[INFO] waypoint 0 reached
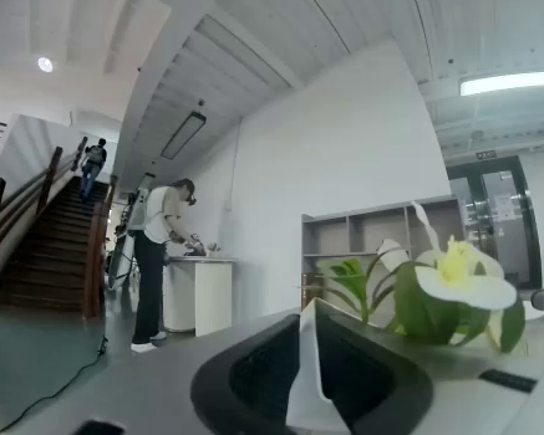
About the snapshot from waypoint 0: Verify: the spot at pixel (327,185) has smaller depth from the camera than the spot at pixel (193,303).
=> yes
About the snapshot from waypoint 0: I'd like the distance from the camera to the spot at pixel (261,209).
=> 1.70 meters
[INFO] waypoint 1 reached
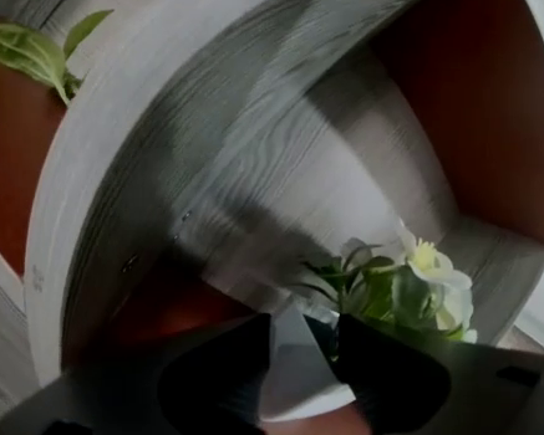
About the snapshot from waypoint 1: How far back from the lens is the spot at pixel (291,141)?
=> 0.15 meters
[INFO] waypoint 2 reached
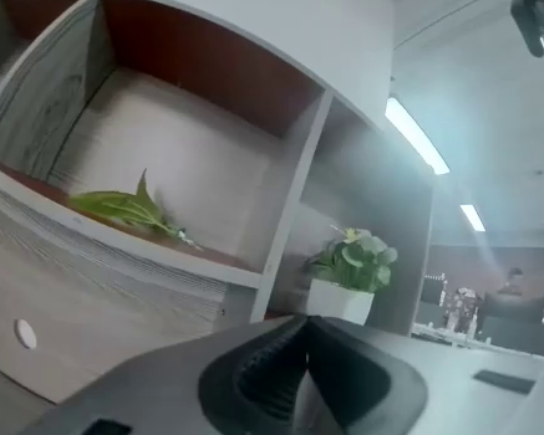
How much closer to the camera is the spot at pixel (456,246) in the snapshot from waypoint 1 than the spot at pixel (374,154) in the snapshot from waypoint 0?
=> 0.89 meters
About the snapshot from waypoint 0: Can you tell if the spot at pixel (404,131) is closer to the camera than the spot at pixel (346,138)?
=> yes
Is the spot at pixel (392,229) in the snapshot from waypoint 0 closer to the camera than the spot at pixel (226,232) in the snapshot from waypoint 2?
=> no
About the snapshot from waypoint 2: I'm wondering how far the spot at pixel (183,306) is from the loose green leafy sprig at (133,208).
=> 0.15 meters
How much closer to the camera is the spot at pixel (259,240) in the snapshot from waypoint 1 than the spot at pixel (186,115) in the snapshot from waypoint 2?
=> 0.09 meters
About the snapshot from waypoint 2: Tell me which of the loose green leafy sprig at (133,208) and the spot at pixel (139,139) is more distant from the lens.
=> the spot at pixel (139,139)
